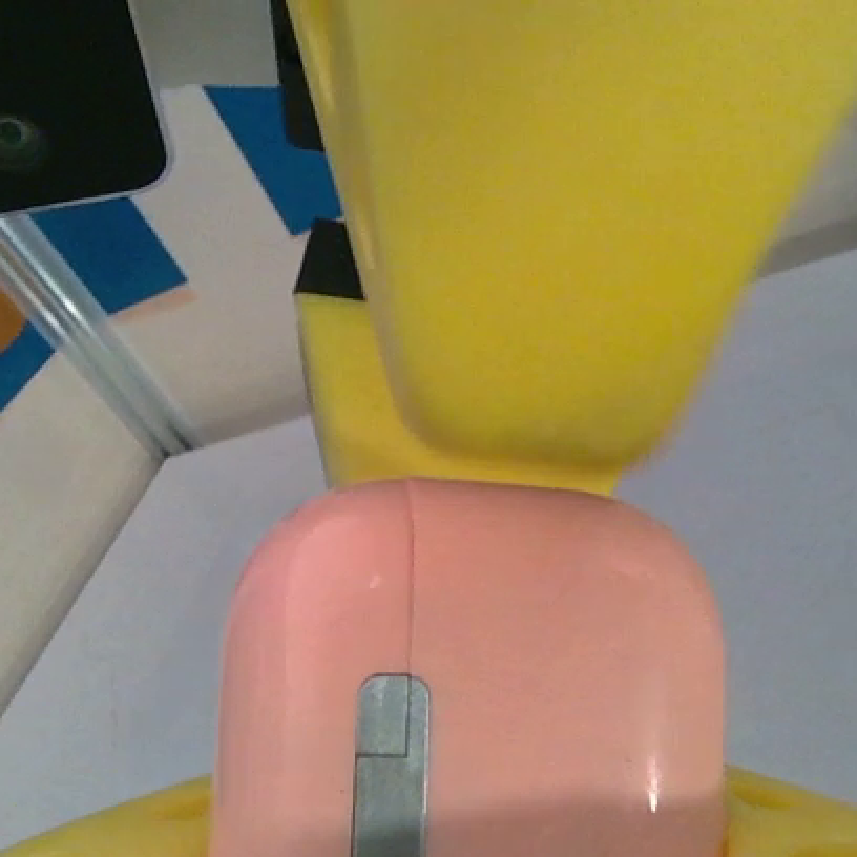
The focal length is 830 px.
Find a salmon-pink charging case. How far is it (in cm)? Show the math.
Location: (469, 813)
Opposite edges: (219, 744), (721, 744)
Apparent span = 721 − 219 = 502 px
Actual span ≈ 4.0 cm
Depth = focal length × actual span ÷ apparent span = 830 × 4.0 ÷ 502 = 6.6 cm
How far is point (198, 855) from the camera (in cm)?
6.8
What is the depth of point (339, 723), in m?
0.06
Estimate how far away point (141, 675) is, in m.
0.54
